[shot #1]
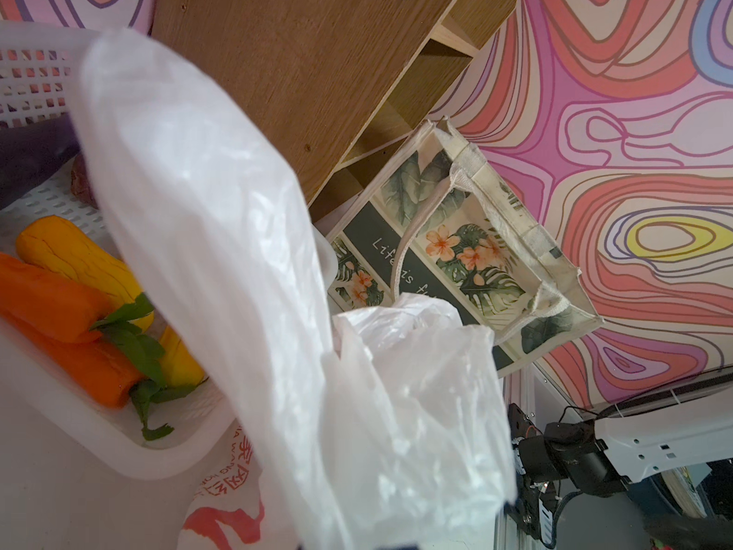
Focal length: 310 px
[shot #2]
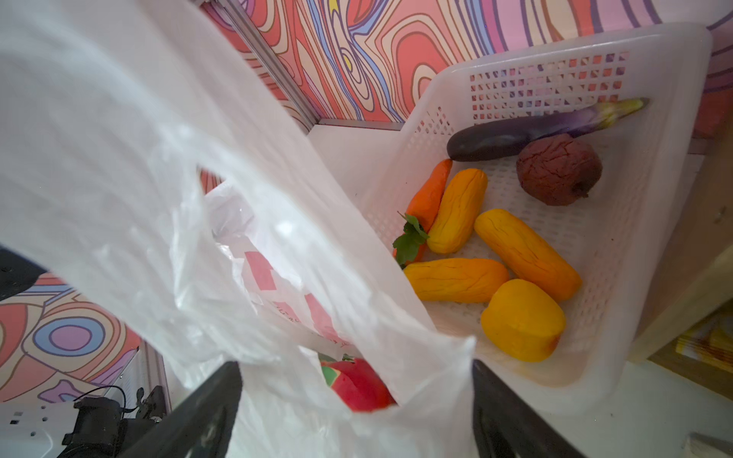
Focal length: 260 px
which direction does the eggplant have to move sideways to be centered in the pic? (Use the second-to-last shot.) right
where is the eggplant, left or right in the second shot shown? right
